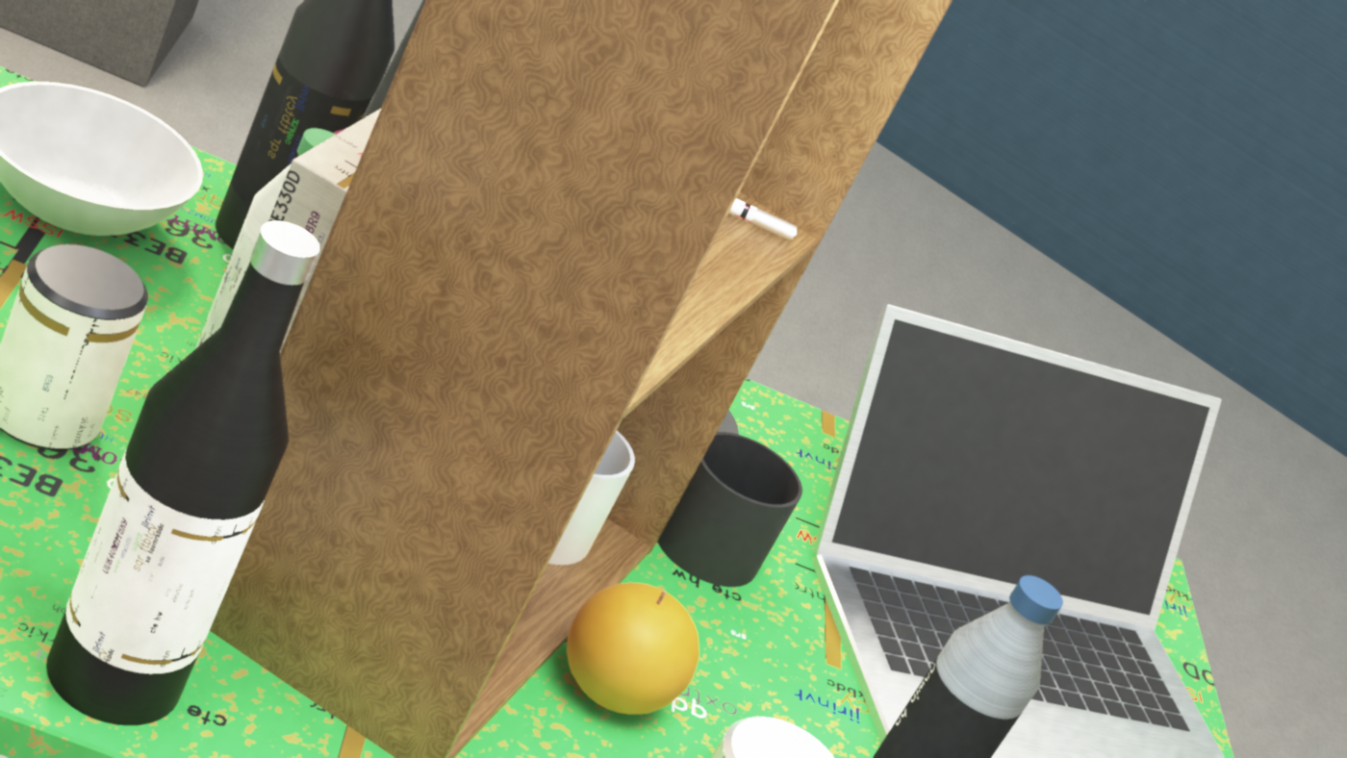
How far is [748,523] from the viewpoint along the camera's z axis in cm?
151.1

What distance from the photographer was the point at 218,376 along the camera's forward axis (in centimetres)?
108.6

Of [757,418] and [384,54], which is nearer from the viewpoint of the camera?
[384,54]

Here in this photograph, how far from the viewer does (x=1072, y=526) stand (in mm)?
1688

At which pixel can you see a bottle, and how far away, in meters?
[978,681], 1.328 meters

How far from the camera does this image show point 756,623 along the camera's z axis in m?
1.521

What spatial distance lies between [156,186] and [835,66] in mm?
550

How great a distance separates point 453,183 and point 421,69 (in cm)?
6.0

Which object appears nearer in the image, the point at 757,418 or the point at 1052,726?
the point at 1052,726

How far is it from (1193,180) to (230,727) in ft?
12.050

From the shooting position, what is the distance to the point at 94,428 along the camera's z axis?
135.6 cm

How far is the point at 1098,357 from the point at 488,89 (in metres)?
3.500

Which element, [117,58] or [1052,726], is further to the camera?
[117,58]

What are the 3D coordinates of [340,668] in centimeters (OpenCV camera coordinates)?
(-19.1, 16.6, 124.7)

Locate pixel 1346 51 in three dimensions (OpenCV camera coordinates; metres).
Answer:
(1.352, -0.658, 4.361)

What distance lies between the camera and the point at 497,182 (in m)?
1.101

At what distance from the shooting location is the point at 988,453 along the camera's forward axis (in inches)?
64.96

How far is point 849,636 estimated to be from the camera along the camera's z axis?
5.049 ft
